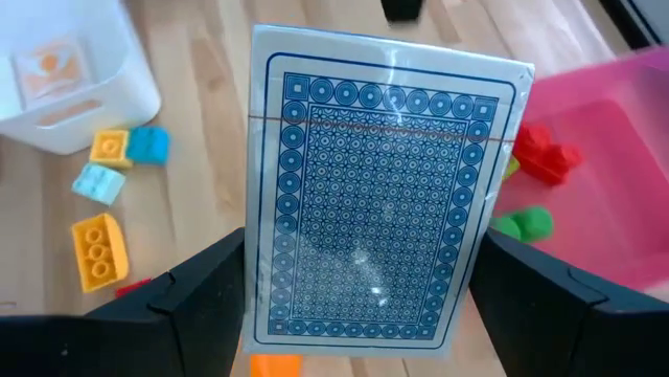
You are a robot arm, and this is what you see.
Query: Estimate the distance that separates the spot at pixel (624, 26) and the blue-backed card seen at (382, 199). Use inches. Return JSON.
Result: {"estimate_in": 19.1}
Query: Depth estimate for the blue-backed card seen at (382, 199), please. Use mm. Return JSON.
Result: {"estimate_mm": 87}
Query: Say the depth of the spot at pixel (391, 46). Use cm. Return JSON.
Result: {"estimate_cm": 7.4}
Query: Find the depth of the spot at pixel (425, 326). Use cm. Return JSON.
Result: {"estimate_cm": 10.1}
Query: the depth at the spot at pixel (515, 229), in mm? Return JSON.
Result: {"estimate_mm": 287}
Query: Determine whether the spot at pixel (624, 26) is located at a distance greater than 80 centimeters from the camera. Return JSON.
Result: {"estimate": false}
